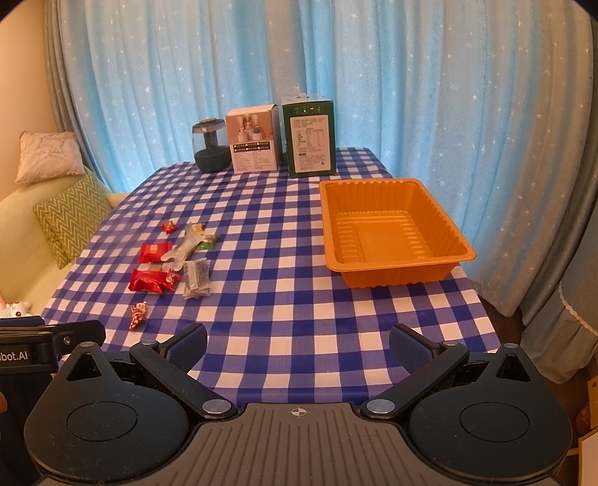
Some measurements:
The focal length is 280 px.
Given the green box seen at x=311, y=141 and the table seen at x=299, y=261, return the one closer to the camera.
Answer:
The table.
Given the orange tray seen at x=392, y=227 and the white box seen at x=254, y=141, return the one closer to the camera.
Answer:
The orange tray.
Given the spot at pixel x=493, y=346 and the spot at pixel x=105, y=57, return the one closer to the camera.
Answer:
The spot at pixel x=493, y=346.
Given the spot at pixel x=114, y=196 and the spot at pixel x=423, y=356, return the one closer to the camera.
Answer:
The spot at pixel x=423, y=356.
